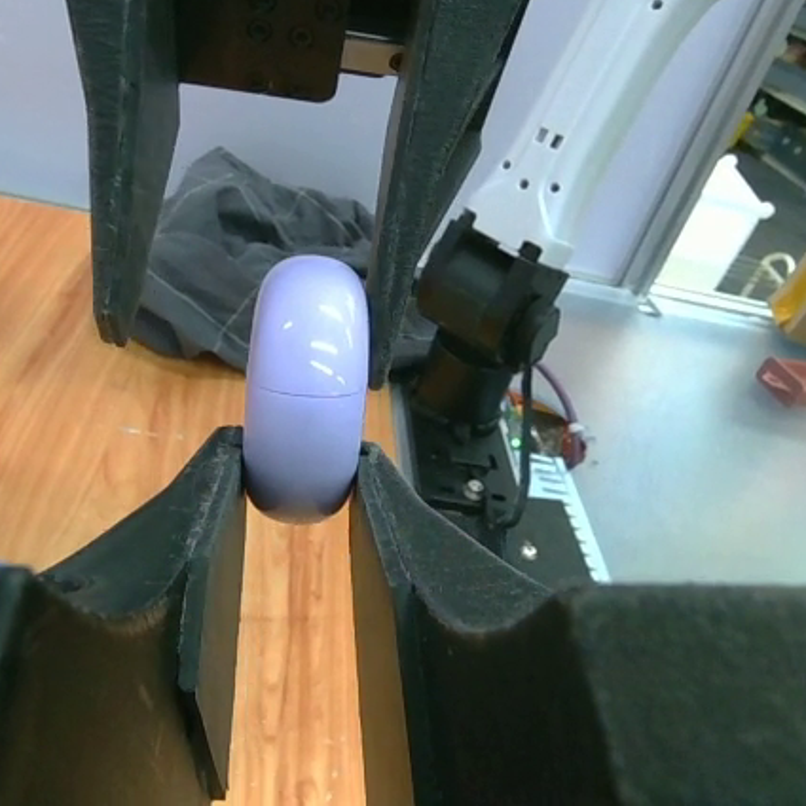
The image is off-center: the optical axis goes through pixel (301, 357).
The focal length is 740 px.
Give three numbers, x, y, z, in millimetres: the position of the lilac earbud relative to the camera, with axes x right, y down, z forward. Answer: 1, -1, 120
